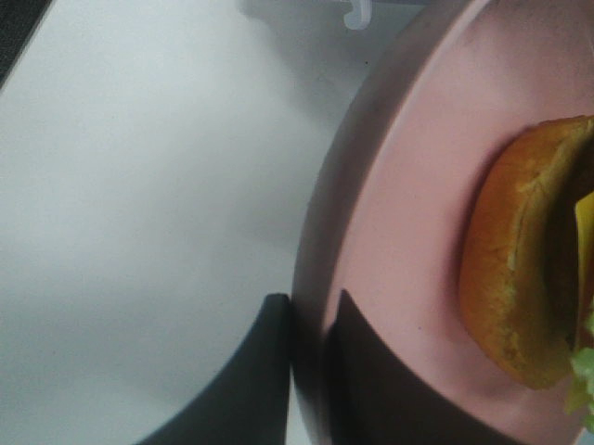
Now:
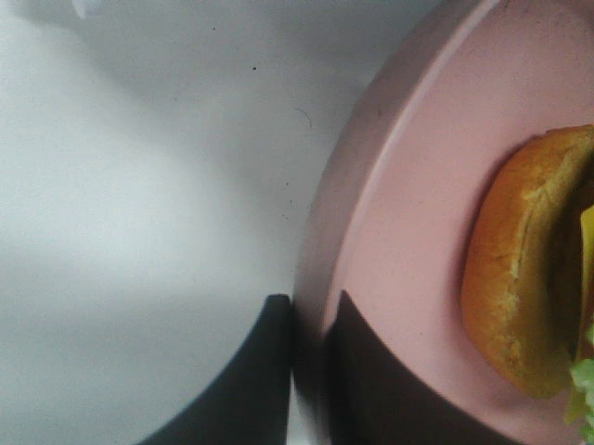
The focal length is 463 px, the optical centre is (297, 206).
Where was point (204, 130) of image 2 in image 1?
[330, 106]
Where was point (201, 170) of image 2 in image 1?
[325, 134]
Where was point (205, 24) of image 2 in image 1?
[341, 32]
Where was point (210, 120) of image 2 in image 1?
[334, 100]
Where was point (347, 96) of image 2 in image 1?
hidden
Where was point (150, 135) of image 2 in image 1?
[301, 106]
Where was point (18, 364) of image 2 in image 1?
[211, 254]
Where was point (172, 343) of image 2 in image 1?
[292, 256]
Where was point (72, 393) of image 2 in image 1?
[235, 280]
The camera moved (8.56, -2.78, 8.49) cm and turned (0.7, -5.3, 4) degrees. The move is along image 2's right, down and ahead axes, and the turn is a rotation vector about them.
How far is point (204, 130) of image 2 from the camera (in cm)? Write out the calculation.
Same point in image 1: (330, 106)
Lens distortion: small
Without the rotation = (330, 106) rotated by (-0.7, 5.3, -4) degrees = (366, 107)
Disparity in x = 366 − 204 = 162 px
Pixels from centre = 366 − 297 = 69 px
Depth = (focal length × move right − pixels from centre × move ahead) / disparity = (463 × 8.56 − 69 × 8.49) / 162 = (3963.28 − 585.81) / 162 = 3377.47 / 162 = 20.8 cm
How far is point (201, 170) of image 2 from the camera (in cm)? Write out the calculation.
Same point in image 1: (325, 134)
Lens distortion: small
Without the rotation = (325, 134) rotated by (-0.7, 5.3, -4) degrees = (363, 136)
Disparity in x = 363 − 201 = 162 px
Pixels from centre = 363 − 297 = 66 px
Depth = (focal length × move right − pixels from centre × move ahead) / disparity = (463 × 8.56 − 66 × 8.49) / 162 = (3963.28 − 560.34) / 162 = 3402.94 / 162 = 21.0 cm
